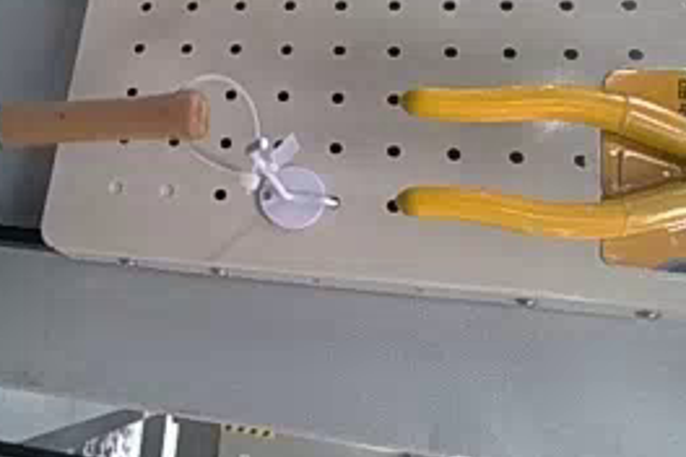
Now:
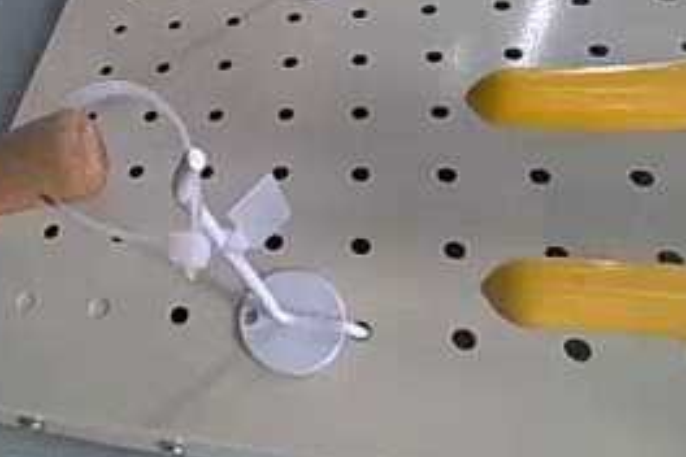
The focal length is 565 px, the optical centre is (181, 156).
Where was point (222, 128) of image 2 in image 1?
[240, 59]
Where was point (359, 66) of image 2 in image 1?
[340, 11]
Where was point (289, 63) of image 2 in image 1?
[289, 6]
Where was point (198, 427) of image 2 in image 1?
[236, 259]
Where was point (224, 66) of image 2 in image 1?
[240, 6]
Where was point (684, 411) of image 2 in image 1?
[502, 240]
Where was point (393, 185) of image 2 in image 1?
[359, 108]
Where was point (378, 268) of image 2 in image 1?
[346, 163]
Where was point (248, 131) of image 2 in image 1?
[259, 62]
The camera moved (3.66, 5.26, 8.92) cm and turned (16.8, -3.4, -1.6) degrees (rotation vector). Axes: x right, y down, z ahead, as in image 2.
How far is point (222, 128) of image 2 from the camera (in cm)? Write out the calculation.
In image 1: (240, 59)
Lens distortion: small
Without the rotation = (240, 59) rotated by (-16.8, 3.4, 1.6) degrees = (274, 228)
Shift in y = 228 - 128 = 100 px
Pixels from centre = 228 - 156 = 72 px
Depth = (focal length * move down - pixels from centre * move ahead) / shift = (565 * 5.26 - 72 * 8.92) / 100 = (2971.9 - 642.24) / 100 = 2329.66 / 100 = 23.3 cm
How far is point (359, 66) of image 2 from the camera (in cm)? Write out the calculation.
In image 1: (340, 11)
Lens distortion: small
Without the rotation = (340, 11) rotated by (-16.8, 3.4, 1.6) degrees = (373, 184)
Shift in y = 184 - 66 = 118 px
Pixels from centre = 184 - 156 = 28 px
Depth = (focal length * move down - pixels from centre * move ahead) / shift = (565 * 5.26 - 28 * 8.92) / 118 = (2971.9 - 249.76) / 118 = 2722.14 / 118 = 23.1 cm
